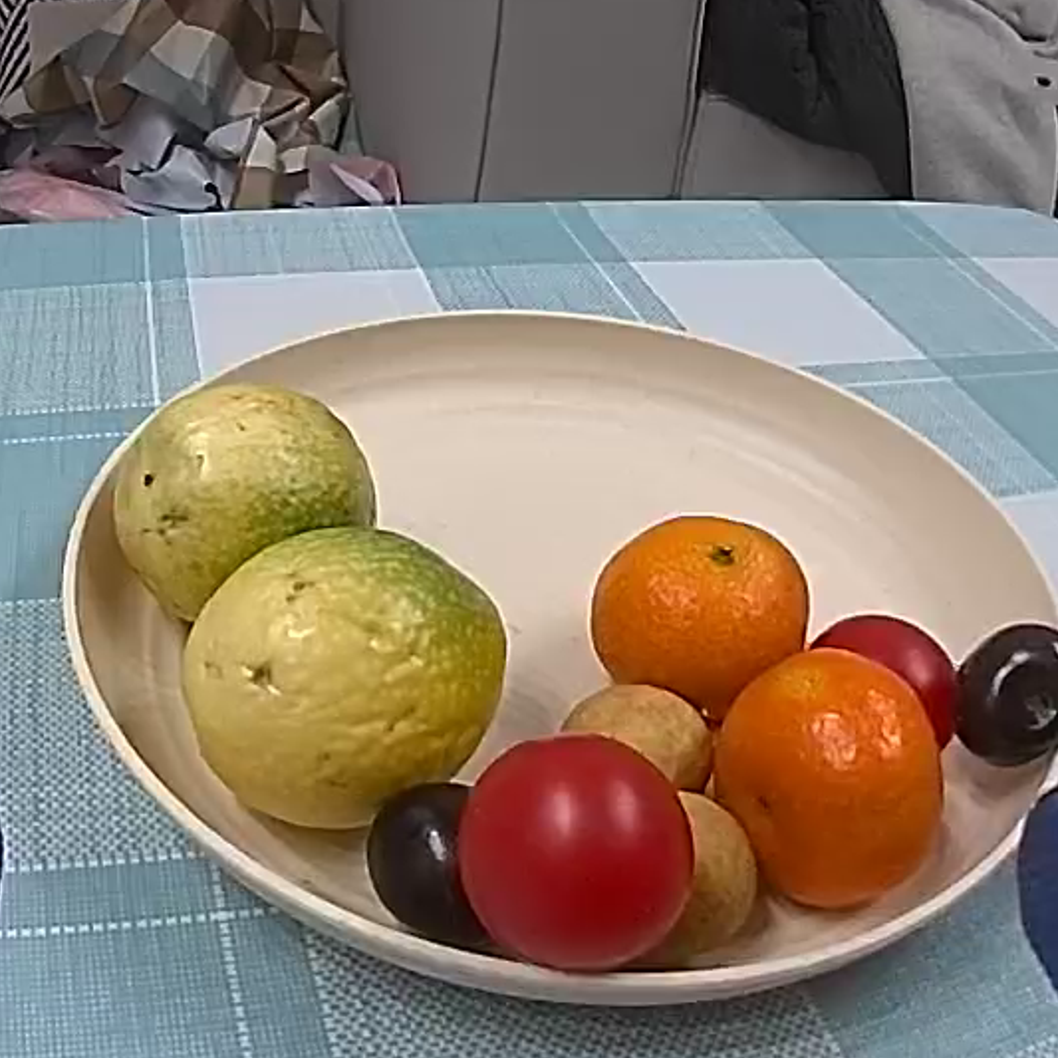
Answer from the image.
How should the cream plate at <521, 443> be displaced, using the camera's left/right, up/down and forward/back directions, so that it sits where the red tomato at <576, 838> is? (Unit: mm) right 5, down 47 and back 151
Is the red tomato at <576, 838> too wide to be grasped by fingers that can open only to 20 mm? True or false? True
